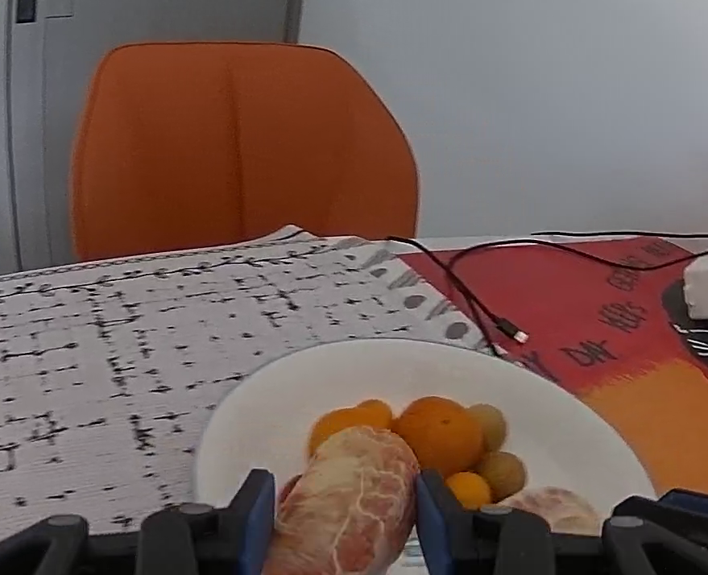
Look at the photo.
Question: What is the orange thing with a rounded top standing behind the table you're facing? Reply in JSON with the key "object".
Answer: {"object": "chair"}

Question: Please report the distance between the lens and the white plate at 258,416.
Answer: 267 millimetres

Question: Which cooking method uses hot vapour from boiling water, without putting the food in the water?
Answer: Steaming

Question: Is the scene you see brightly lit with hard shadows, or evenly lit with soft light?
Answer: Evenly lit, soft light

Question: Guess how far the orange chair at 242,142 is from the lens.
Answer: 761 millimetres

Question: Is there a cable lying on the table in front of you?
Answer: Yes, a black cable is lying on the table.

